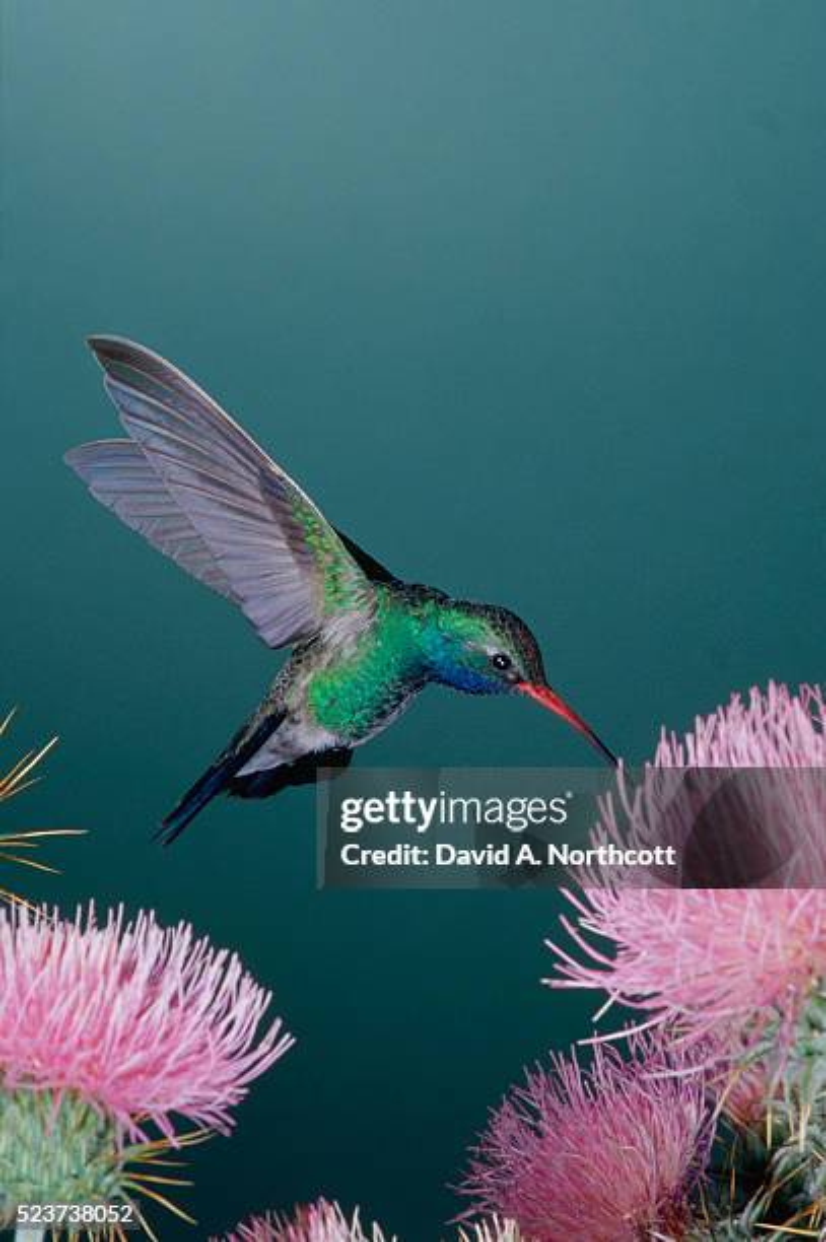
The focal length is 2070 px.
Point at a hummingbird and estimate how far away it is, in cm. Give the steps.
Location: (289, 589)
Opposite edges: (90, 337), (613, 764)
Apparent size = √((613 − 90)² + (764 − 337)²) = 675 px
Real size ≈ 11.2 cm
Distance from the camera = focal length × real size / apparent size = 2070 × 11.2 / 675 = 34.3 cm
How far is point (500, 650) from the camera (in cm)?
33.2
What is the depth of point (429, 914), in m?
0.458
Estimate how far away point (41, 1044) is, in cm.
23.1
